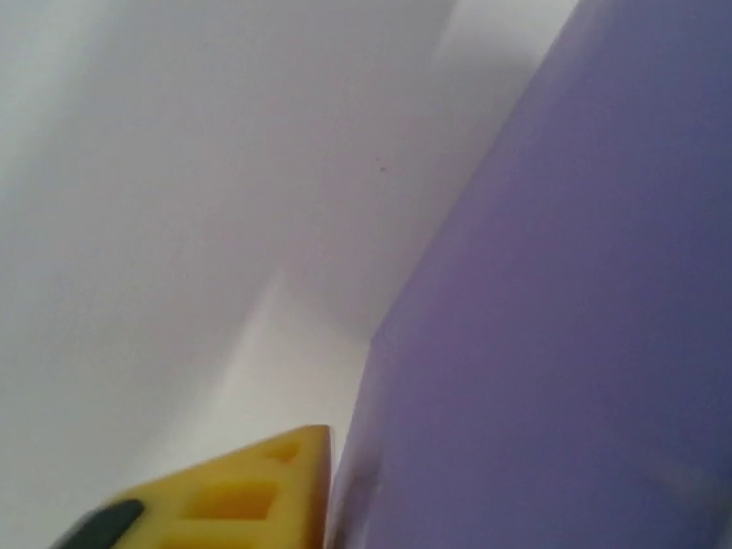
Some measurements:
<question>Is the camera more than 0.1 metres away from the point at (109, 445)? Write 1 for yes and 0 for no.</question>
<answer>1</answer>
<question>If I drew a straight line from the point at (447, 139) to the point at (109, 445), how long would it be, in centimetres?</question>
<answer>19.0 centimetres</answer>
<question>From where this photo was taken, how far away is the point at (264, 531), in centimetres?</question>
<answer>6.0 centimetres</answer>
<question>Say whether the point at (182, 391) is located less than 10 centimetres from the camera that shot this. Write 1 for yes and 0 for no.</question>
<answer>0</answer>
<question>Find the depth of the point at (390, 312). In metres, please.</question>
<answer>0.214 metres</answer>
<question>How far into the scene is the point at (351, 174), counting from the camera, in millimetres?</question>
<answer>219 millimetres</answer>
